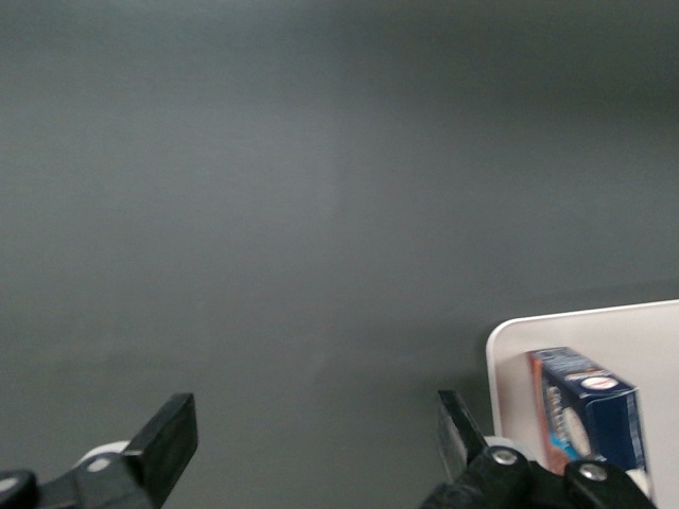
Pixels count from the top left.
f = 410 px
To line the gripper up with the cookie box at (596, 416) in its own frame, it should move 217 mm to the right and 99 mm down.
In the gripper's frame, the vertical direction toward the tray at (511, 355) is down.
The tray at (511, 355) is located 349 mm from the end effector's fingertips.
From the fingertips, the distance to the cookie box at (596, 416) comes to 281 mm.
